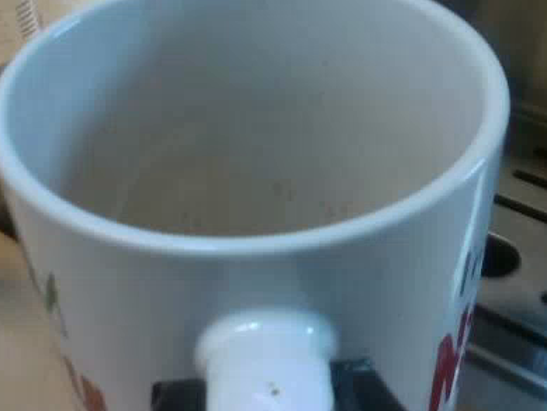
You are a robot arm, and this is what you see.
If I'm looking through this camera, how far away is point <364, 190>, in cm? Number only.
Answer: 18.3
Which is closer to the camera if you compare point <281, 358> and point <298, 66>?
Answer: point <281, 358>
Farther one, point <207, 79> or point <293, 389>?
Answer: point <207, 79>
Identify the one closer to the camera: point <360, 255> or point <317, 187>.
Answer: point <360, 255>
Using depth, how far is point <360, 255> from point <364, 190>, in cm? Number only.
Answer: 6.6
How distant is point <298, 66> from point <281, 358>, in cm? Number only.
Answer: 8.3
